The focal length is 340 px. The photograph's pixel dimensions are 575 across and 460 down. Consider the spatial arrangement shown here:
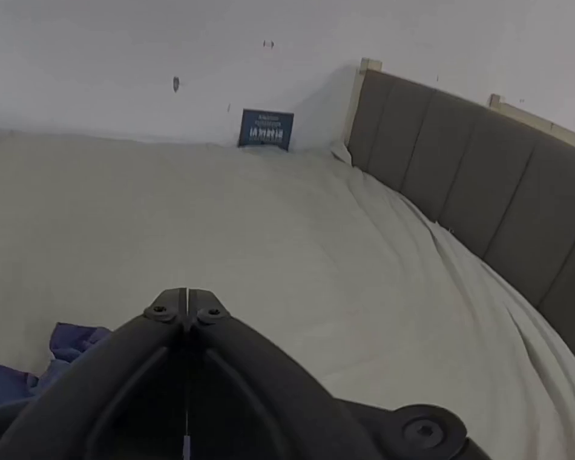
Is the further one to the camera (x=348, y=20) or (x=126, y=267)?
(x=348, y=20)

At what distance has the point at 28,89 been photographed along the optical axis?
741 millimetres

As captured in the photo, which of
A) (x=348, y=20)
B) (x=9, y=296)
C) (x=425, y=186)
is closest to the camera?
(x=9, y=296)

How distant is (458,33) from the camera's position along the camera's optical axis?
1.20 meters

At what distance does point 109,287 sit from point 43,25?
81.3 centimetres

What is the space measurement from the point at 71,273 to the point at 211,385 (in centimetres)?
43.6

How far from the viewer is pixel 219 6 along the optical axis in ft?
2.74

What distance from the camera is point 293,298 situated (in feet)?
1.68

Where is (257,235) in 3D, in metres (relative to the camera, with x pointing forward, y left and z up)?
(0.629, 0.054, -0.011)

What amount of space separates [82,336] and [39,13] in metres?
0.91

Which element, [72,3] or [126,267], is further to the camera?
[72,3]

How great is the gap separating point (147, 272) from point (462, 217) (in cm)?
62.1

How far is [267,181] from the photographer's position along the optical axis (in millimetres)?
836

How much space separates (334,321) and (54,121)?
3.093 feet

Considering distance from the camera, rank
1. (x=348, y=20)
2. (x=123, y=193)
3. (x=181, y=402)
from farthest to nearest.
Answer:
(x=348, y=20) → (x=123, y=193) → (x=181, y=402)

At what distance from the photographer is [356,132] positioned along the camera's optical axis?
1067mm

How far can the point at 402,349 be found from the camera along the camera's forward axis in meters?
0.47

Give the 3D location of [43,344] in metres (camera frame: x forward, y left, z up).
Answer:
(0.319, 0.264, -0.151)

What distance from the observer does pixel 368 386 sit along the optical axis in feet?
1.34

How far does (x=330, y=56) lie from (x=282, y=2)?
24.2 cm

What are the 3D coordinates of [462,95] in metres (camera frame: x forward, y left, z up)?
(1.366, -0.812, 0.527)

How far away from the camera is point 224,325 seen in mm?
95

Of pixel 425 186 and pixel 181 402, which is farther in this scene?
pixel 425 186
